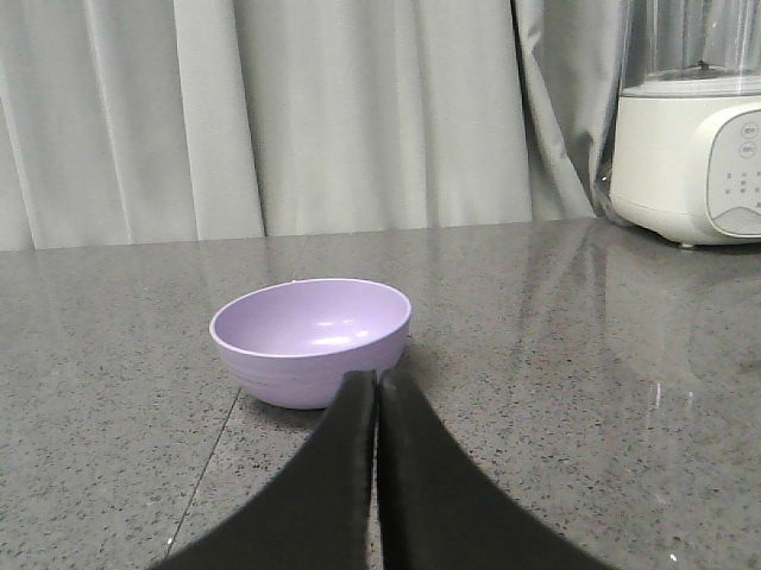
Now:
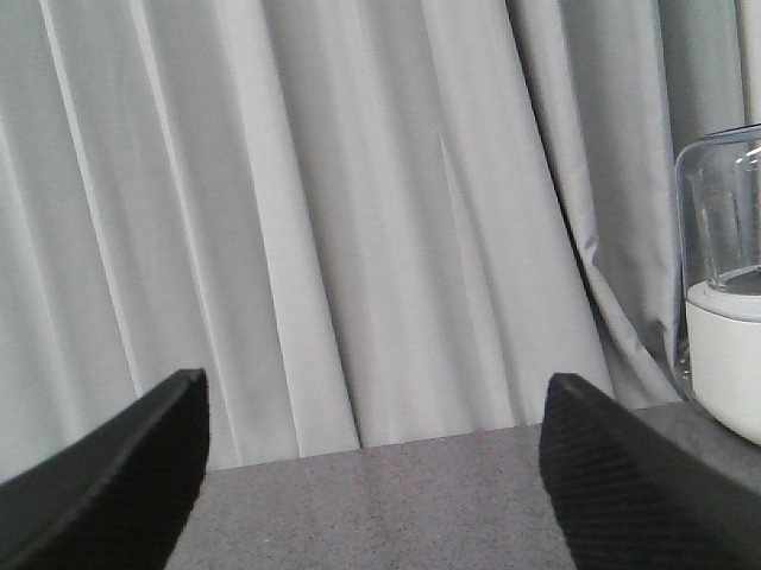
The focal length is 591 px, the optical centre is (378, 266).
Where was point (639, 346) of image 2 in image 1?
[563, 155]
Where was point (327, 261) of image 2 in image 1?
[245, 21]
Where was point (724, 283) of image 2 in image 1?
[661, 76]
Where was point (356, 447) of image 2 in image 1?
[259, 234]
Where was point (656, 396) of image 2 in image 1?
[571, 208]
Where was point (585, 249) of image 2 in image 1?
[527, 39]
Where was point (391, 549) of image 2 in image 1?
hidden
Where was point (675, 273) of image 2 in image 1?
[613, 81]
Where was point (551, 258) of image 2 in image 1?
[490, 45]
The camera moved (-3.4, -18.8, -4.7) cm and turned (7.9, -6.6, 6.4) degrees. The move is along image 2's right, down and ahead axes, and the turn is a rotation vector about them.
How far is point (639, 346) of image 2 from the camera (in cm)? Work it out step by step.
Match in image 1: (563, 155)
Lens distortion: small
Corrected for the turn = (563, 155) rotated by (-7.9, 6.6, -6.4) degrees = (627, 211)
Disparity in y = 211 - 346 = -135 px
Pixels from centre = 211 - 266 = -55 px
Depth = (focal length · move down - pixels from centre · move ahead) / disparity = (591 · (-18.8) - (-55) · (-4.7)) / (-135) = (-11110.8 - 258.5) / (-135) = -11369.3 / (-135) = 84.2 cm
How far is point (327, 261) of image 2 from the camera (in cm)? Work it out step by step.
Match in image 1: (245, 21)
Lens distortion: small
Corrected for the turn = (245, 21) rotated by (-7.9, 6.6, -6.4) degrees = (299, 127)
Disparity in y = 127 - 261 = -134 px
Pixels from centre = 127 - 266 = -139 px
Depth = (focal length · move down - pixels from centre · move ahead) / disparity = (591 · (-18.8) - (-139) · (-4.7)) / (-134) = (-11110.8 - 653.3) / (-134) = -11764.1 / (-134) = 87.8 cm
